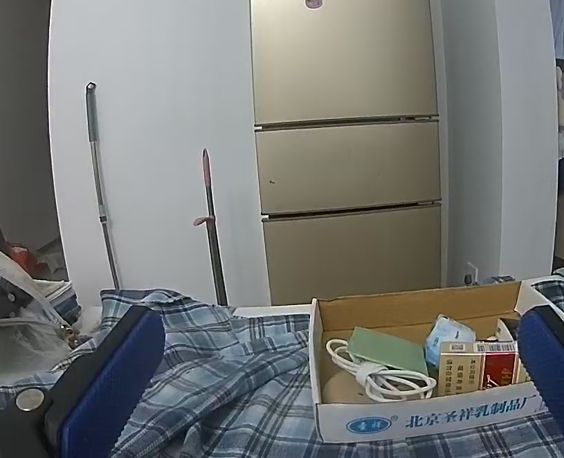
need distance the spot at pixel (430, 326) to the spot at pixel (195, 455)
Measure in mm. 287 millimetres.
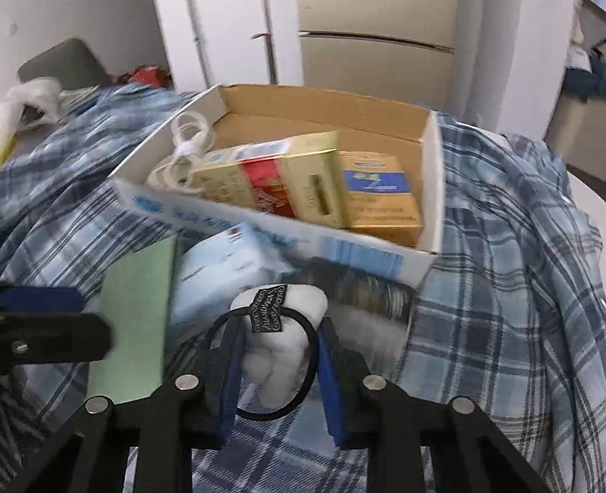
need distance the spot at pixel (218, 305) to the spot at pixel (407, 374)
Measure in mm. 108 millimetres.
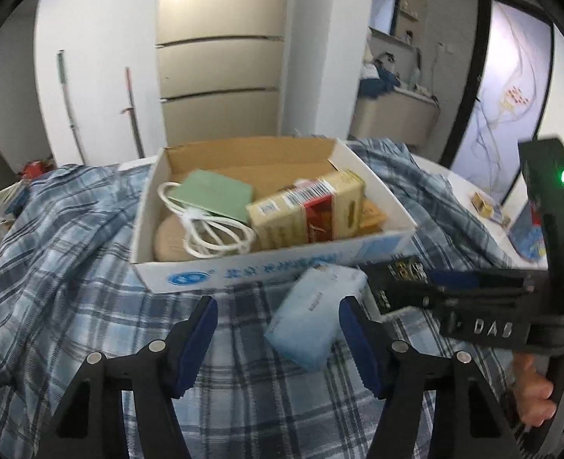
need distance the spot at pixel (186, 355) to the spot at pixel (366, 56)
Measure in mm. 1469 millimetres.
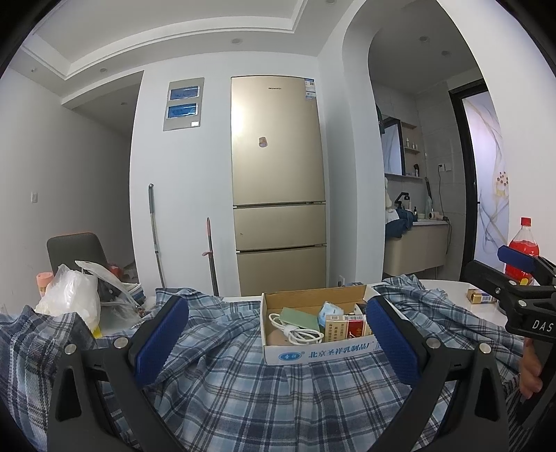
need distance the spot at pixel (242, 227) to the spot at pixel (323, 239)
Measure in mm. 476 millimetres.
